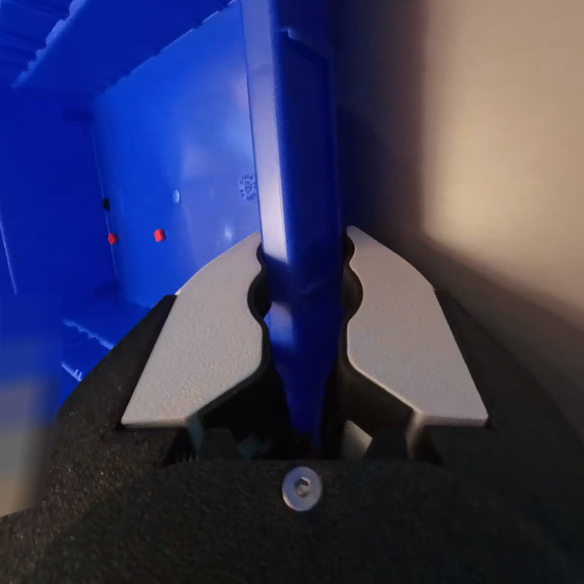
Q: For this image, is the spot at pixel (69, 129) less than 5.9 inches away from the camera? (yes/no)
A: no
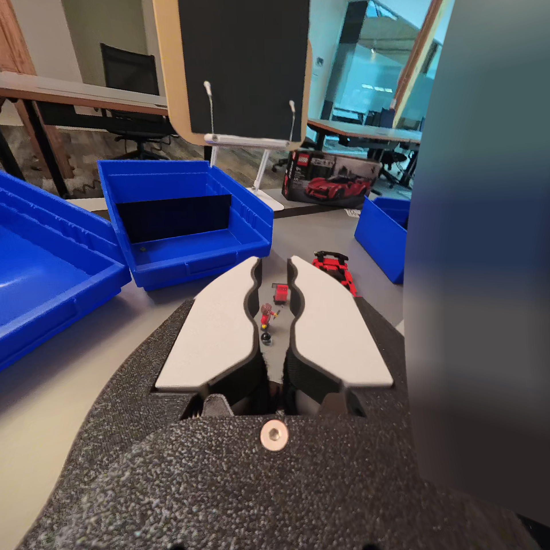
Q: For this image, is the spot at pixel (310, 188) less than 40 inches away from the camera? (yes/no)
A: yes
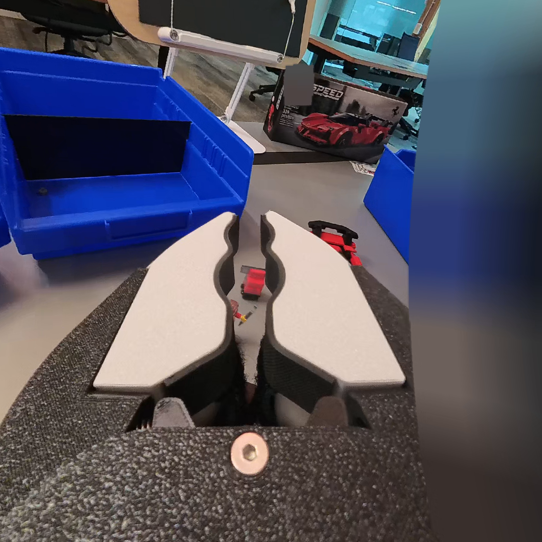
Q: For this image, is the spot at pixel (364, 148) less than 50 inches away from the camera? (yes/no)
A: yes
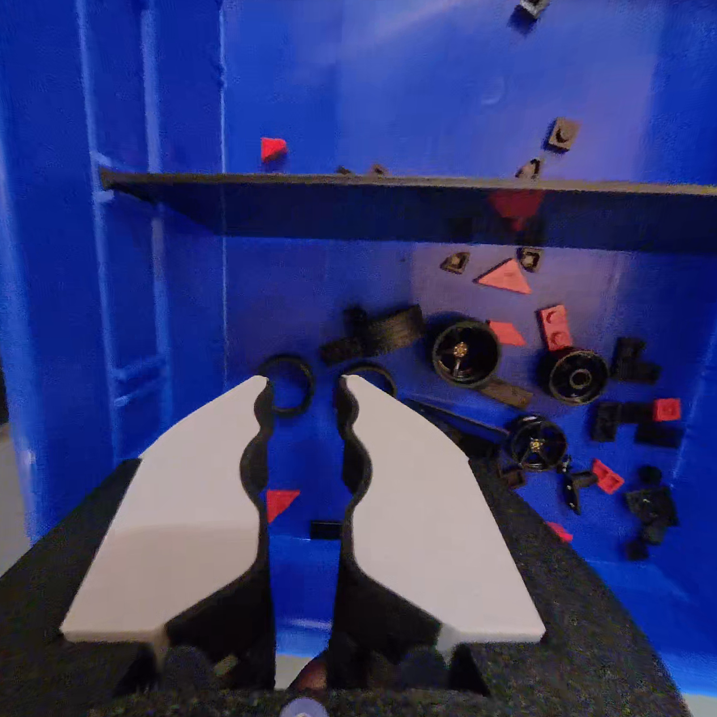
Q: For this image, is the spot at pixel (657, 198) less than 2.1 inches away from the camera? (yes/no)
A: no
